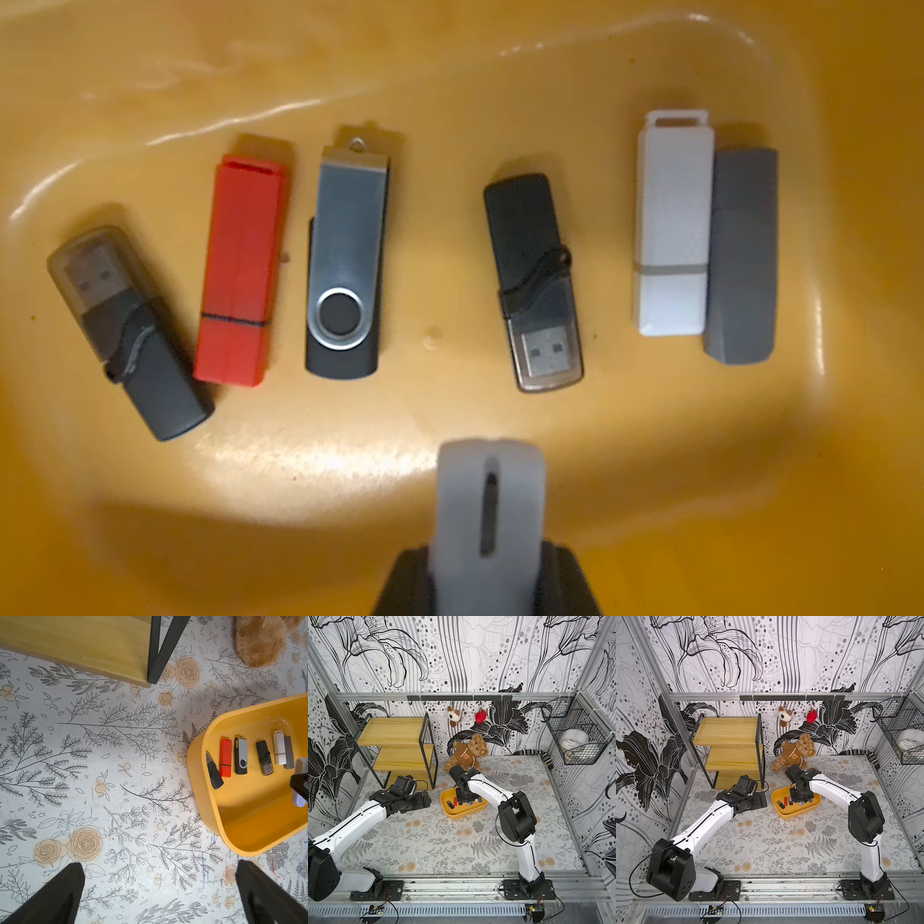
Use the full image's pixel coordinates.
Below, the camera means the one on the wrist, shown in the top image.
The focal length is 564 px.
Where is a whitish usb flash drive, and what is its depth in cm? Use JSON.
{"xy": [488, 502], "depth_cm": 7.5}
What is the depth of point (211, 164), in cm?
14.7
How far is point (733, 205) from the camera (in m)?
0.148
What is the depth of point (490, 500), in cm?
7.5
